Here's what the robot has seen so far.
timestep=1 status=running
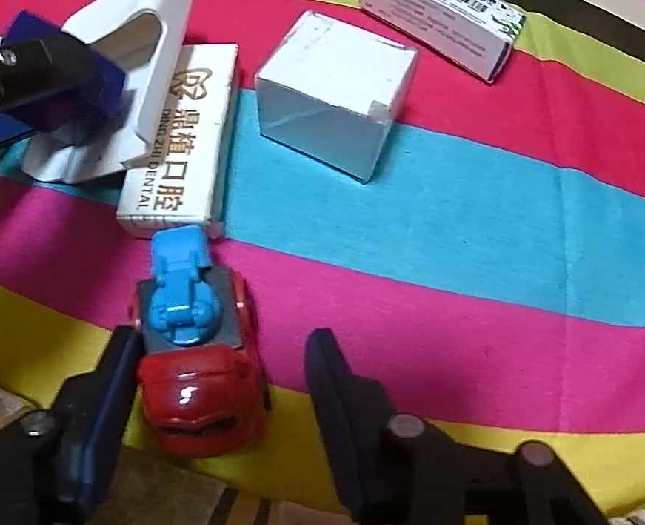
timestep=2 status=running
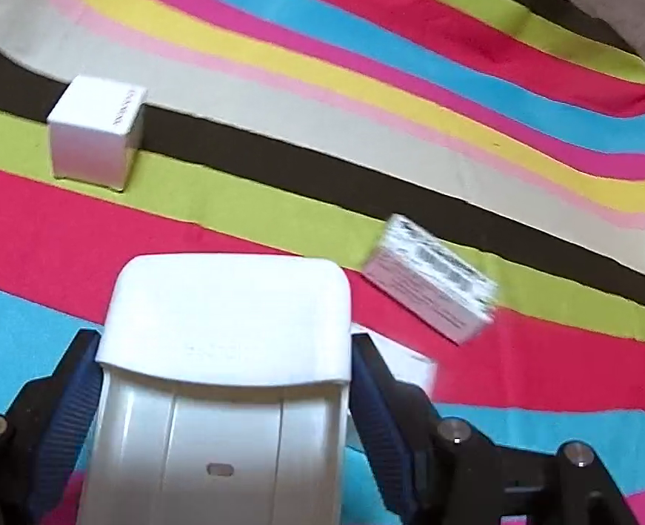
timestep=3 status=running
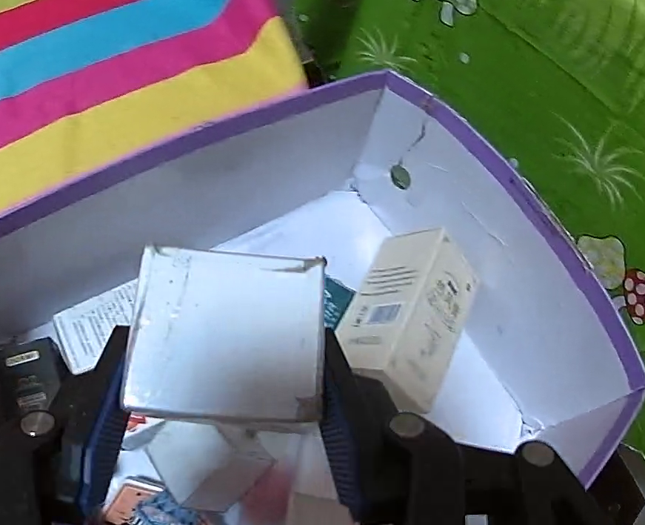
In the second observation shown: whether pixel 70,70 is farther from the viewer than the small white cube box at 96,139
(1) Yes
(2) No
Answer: (1) Yes
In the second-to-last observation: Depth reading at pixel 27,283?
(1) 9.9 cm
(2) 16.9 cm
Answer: (2) 16.9 cm
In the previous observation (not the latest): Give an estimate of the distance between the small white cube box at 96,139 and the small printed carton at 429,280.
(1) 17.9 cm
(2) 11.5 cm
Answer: (1) 17.9 cm
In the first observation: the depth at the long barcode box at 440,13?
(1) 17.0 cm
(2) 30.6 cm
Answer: (1) 17.0 cm
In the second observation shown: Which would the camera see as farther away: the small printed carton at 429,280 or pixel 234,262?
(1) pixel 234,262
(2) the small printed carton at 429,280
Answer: (2) the small printed carton at 429,280
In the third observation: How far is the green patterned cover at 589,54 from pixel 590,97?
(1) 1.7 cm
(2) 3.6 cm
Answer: (2) 3.6 cm
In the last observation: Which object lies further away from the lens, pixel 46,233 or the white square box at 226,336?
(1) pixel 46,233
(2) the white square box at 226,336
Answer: (1) pixel 46,233
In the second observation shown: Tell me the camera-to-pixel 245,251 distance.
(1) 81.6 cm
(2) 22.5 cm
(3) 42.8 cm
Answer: (2) 22.5 cm
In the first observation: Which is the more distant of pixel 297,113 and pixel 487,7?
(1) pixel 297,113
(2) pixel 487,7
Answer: (2) pixel 487,7
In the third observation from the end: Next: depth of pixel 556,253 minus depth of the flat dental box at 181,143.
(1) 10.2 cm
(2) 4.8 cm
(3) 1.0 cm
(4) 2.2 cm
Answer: (4) 2.2 cm
